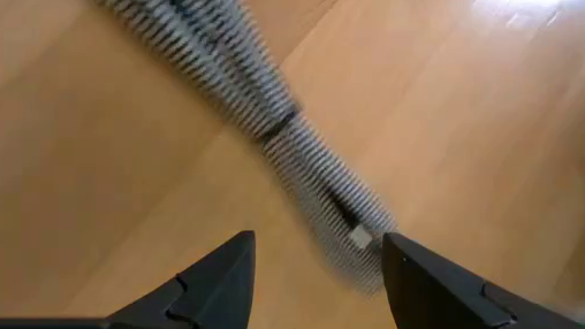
**Question:** Figure out whether point x=1, y=97 or point x=264, y=319 is nearer the camera.
**Answer:** Point x=1, y=97

**Question:** Figure out whether point x=501, y=144 or point x=367, y=158 is nearer the camera.
**Answer:** Point x=367, y=158

**Question:** What's the z-distance of point x=384, y=196 from the camera (cm)?
**Answer:** 16.4 centimetres

